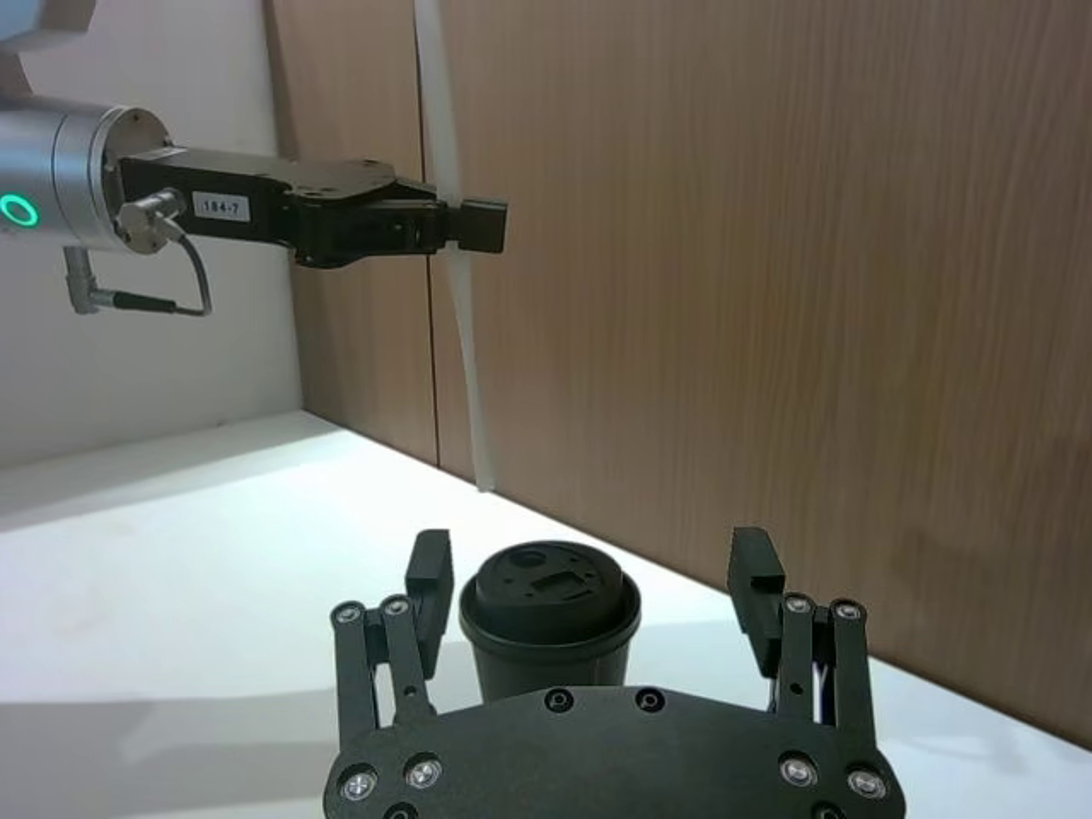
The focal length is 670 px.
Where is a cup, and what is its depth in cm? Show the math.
Pixel: (550, 616)
Edges: (462, 627), (639, 604)
Span in pixels = √((639 − 462)² + (627 − 604)²) = 178 px
Real span ≈ 8.3 cm
Depth = focal length × real span ÷ span in pixels = 670 × 8.3 ÷ 178 = 31.2 cm
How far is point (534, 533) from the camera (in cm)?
62.1
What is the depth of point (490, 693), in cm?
32.2
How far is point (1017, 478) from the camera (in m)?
0.354
